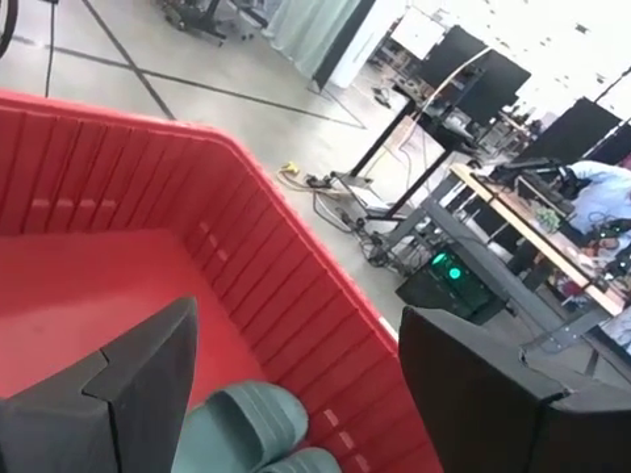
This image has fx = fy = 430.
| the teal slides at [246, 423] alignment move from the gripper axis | 23 millimetres to the left, then 313 millimetres down. |
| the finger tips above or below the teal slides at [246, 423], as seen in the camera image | Above. |
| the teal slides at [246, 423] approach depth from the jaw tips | 285 millimetres. |
